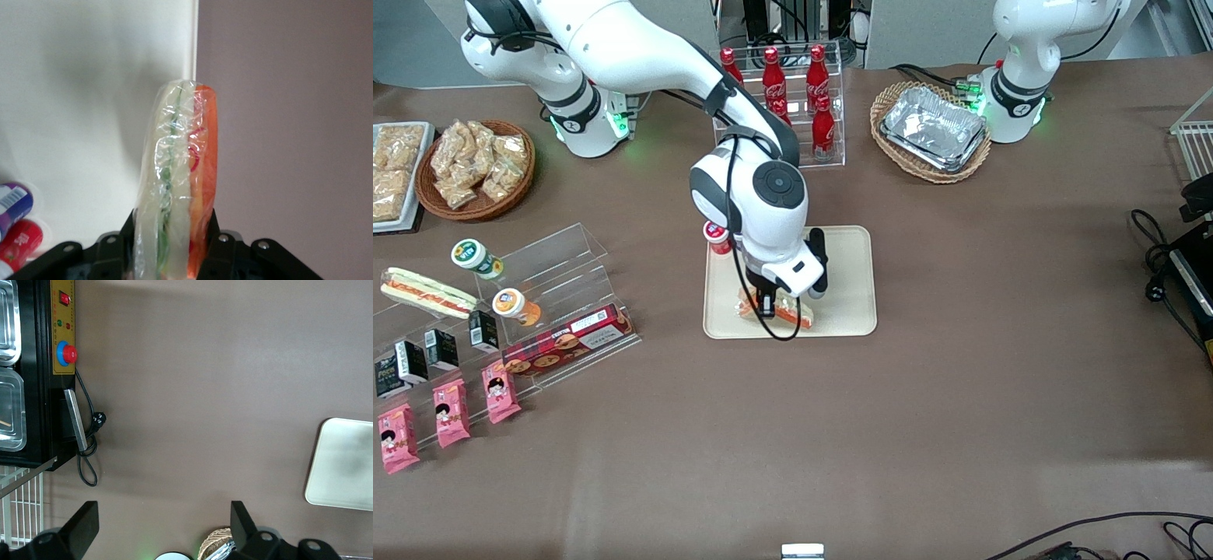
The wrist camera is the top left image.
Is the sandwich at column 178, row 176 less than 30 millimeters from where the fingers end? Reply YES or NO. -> NO
